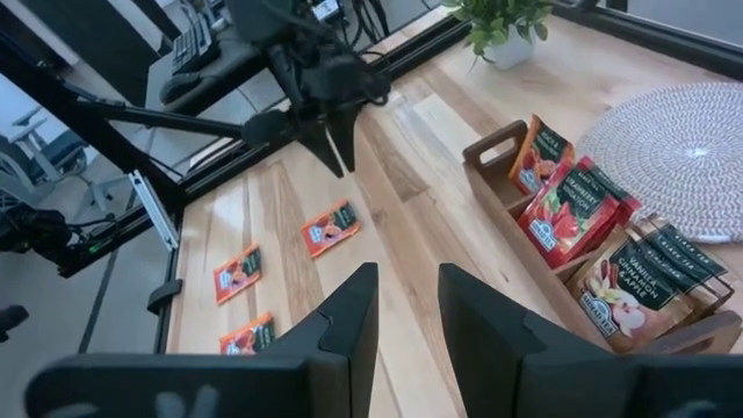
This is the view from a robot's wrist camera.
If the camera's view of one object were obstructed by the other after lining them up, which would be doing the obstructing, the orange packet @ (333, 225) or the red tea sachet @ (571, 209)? The red tea sachet.
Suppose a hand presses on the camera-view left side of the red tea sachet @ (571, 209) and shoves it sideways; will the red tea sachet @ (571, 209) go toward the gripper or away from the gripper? Away from the gripper.
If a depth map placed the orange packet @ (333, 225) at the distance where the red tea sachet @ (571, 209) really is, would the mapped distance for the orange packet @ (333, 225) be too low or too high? Too low.
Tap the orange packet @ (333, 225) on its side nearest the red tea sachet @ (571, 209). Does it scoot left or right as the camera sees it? Left.
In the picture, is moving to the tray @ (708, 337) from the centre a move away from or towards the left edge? Away from.
